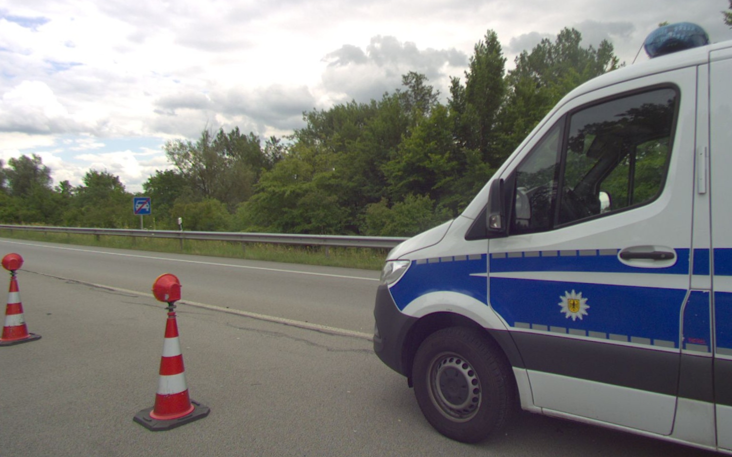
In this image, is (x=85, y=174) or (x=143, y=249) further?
(x=85, y=174)

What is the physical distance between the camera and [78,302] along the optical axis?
28.5 ft

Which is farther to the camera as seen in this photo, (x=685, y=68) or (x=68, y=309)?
(x=68, y=309)

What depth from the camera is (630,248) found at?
2.48 meters

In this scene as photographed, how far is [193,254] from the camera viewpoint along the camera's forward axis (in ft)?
58.4

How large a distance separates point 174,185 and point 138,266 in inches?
1580

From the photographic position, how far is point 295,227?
21.7m

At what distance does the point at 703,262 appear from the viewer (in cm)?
232

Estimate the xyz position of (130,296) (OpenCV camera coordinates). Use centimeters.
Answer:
(-430, 120, 929)

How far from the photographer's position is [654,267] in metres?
2.45

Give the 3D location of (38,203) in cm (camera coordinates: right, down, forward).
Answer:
(-4173, -321, 6454)

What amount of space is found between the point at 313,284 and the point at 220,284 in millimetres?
2031

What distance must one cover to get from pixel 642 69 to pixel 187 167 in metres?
53.6

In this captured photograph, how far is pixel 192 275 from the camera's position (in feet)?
40.0

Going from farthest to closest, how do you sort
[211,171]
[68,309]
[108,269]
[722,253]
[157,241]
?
[211,171] → [157,241] → [108,269] → [68,309] → [722,253]

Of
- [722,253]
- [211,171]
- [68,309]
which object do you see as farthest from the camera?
[211,171]

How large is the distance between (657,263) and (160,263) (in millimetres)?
14876

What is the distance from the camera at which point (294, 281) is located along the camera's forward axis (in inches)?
426

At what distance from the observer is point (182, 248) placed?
21.0 meters

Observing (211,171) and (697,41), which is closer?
(697,41)

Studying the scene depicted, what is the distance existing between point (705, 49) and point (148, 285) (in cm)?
1059

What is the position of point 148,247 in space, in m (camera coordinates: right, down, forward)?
(-9.17, 0.78, 21.30)

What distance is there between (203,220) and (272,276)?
17660 mm
